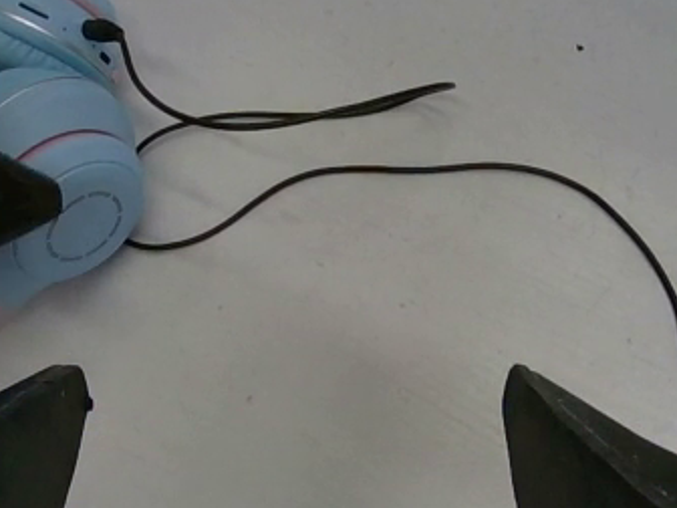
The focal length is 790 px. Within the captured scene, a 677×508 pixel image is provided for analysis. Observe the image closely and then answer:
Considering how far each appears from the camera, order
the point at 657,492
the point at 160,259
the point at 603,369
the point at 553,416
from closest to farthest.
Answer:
the point at 657,492 → the point at 553,416 → the point at 603,369 → the point at 160,259

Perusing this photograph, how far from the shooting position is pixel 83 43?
316 millimetres

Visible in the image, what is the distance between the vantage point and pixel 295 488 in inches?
11.79

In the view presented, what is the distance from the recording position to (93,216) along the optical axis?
1.008ft

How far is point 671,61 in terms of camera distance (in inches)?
13.09

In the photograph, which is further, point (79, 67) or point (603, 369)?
point (79, 67)

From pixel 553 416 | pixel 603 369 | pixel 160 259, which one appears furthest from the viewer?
pixel 160 259

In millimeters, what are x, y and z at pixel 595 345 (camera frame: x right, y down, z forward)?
(97, 35, 299)

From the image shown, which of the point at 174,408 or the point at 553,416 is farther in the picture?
the point at 174,408

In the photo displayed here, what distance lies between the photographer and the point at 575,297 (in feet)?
1.006

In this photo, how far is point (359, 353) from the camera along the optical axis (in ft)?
1.027

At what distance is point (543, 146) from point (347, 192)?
8.3cm

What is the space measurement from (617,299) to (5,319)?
0.824ft

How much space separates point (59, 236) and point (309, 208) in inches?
4.02

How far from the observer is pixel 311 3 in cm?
37.2

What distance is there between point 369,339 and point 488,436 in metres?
0.059

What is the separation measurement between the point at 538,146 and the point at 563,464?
0.234 meters

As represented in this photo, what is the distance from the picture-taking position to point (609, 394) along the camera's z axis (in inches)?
11.50

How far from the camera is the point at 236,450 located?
0.308 m

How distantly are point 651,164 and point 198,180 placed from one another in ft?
0.623

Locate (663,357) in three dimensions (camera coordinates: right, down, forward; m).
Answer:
(0.121, 0.039, 0.293)

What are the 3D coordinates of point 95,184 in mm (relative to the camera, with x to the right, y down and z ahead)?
(-91, -26, 298)
